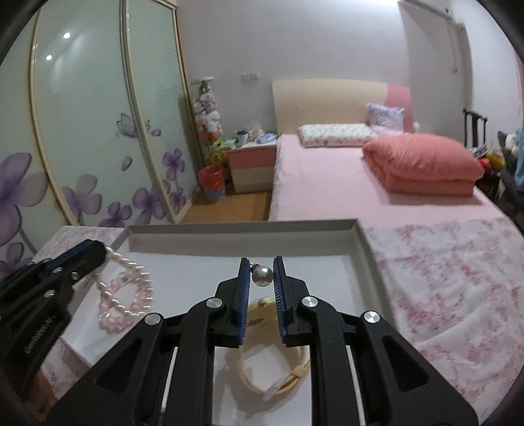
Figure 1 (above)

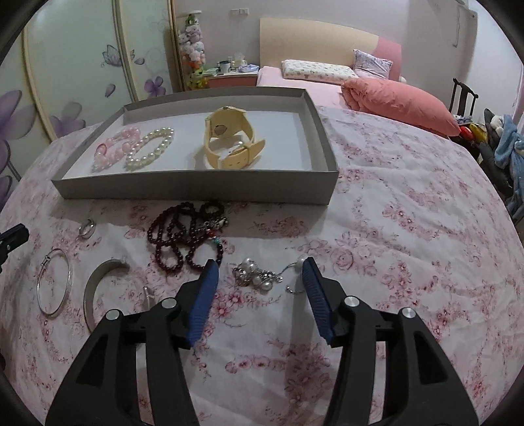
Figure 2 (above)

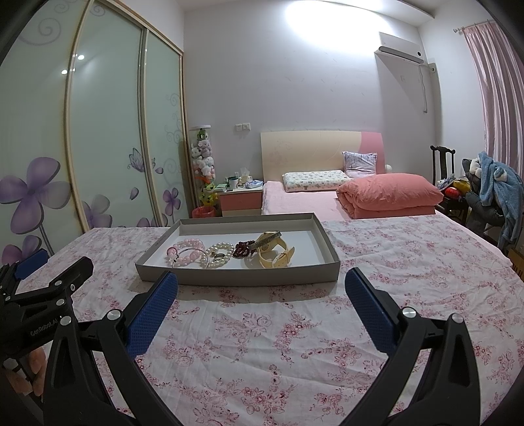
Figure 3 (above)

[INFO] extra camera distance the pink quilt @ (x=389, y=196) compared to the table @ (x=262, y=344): 86.2 centimeters
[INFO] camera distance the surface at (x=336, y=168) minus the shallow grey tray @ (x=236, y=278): 188.9 centimeters
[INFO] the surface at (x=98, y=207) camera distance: 92.7 centimeters
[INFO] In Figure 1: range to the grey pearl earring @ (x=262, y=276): 12.4 centimeters
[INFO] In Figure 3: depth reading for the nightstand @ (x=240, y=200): 207.5 centimeters
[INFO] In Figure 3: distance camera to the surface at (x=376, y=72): 180.3 centimeters
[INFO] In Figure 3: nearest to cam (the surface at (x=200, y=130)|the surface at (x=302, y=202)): The surface at (x=302, y=202)
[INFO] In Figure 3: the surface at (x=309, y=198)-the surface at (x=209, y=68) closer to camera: The surface at (x=309, y=198)
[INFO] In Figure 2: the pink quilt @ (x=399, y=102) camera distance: 74.1 centimeters
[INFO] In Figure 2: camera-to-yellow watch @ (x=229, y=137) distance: 22.2 centimeters
